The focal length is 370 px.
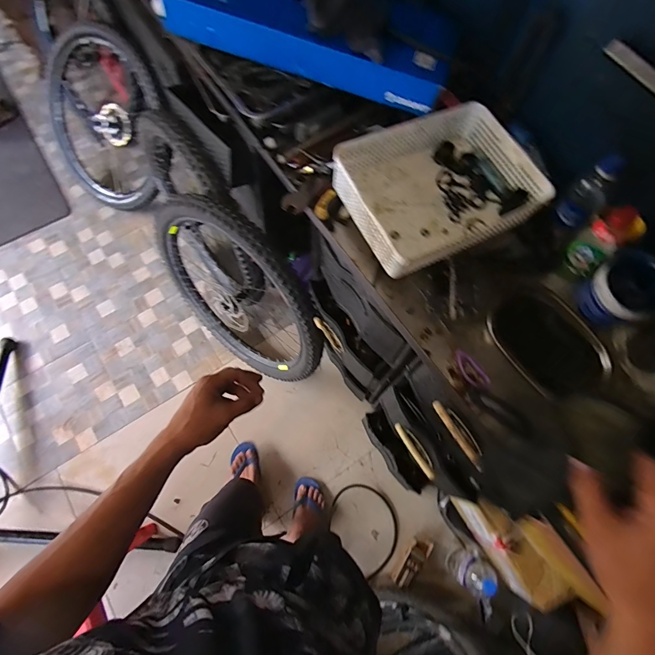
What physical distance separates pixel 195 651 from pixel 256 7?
86.2 centimetres

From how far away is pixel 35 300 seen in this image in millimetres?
1529

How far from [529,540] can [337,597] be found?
25.71 inches

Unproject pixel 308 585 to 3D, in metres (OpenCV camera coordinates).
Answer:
(-0.026, 0.348, 0.496)

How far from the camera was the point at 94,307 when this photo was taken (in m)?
1.550

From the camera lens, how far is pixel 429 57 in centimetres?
63.1

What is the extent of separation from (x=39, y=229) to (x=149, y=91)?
81.8 cm

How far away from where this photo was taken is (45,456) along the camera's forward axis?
1.335m

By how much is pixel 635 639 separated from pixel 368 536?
1.119 m

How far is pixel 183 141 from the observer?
3.225ft

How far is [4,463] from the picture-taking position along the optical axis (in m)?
1.340

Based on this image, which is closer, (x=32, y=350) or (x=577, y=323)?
(x=577, y=323)

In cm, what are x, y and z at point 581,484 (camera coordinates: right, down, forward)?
(23.0, 14.3, 33.3)

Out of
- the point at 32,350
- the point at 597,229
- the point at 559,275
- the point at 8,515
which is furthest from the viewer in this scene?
the point at 32,350

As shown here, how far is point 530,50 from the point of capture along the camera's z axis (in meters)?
0.611

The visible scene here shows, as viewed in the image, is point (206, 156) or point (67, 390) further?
point (67, 390)

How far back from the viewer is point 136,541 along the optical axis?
121.8cm

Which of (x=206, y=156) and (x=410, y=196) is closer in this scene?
(x=410, y=196)

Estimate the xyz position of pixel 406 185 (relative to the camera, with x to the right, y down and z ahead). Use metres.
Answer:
(0.155, -0.277, 0.718)

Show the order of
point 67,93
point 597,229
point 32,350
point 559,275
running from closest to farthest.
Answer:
point 597,229 → point 559,275 → point 32,350 → point 67,93

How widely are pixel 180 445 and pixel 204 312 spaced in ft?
3.409

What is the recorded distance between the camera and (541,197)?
64.7cm

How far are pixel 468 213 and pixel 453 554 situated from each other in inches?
42.65
